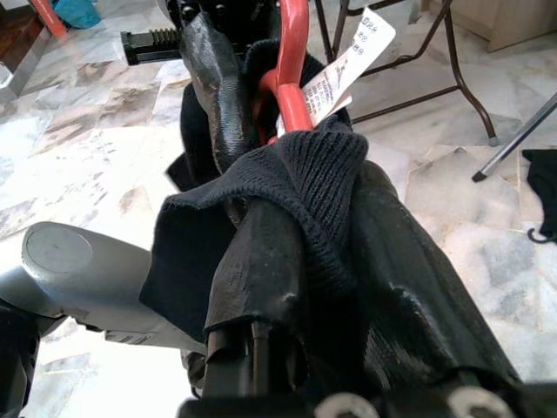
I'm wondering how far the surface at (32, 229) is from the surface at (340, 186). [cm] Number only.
29.4
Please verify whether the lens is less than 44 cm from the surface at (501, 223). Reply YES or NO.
NO
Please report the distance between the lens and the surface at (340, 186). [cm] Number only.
7.1
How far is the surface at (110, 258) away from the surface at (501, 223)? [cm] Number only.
96.4
